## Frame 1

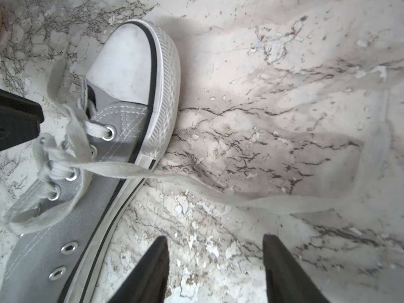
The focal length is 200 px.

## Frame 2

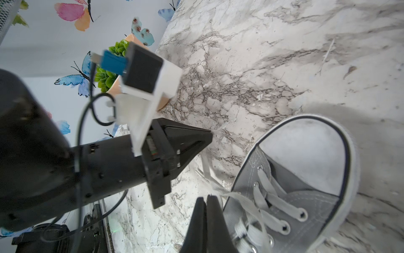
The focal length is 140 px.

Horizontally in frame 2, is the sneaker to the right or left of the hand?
right
